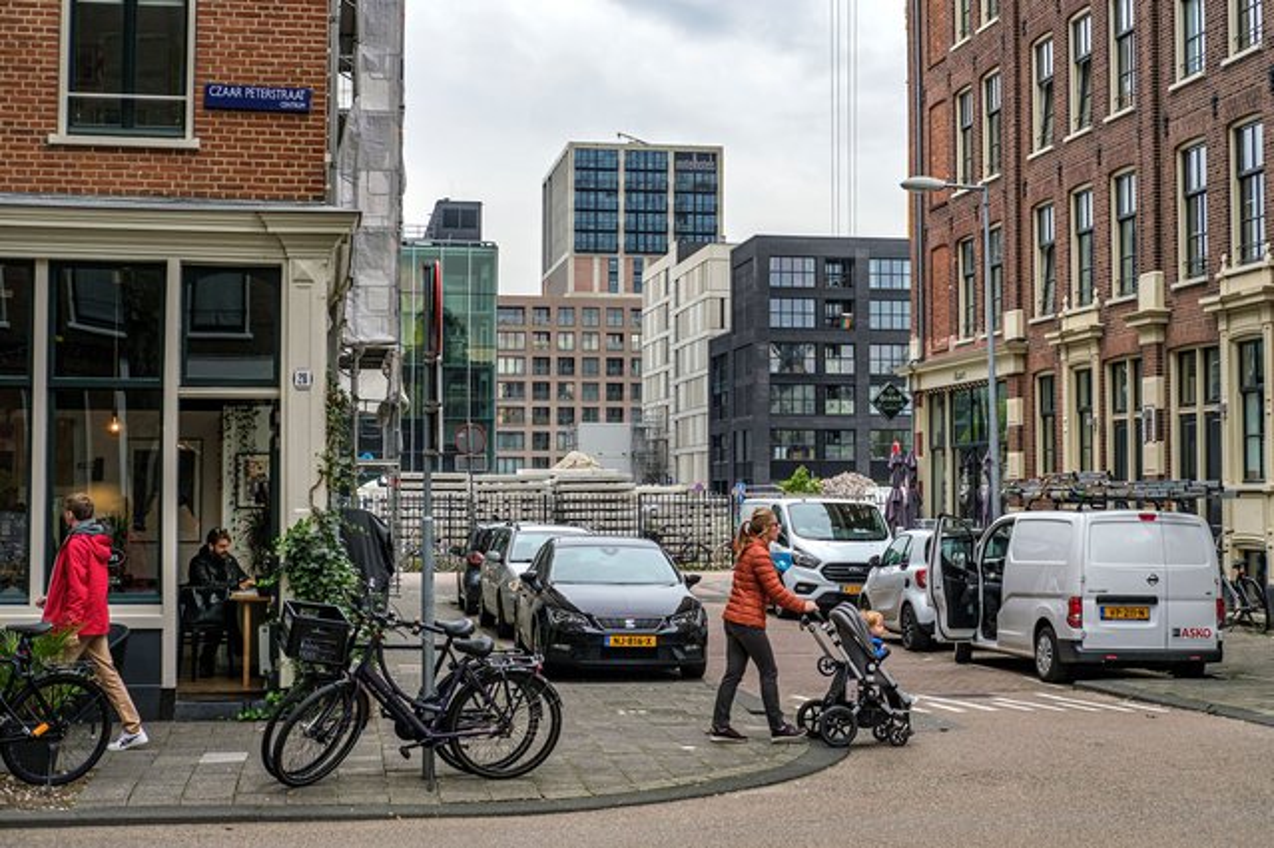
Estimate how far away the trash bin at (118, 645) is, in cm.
1171.1
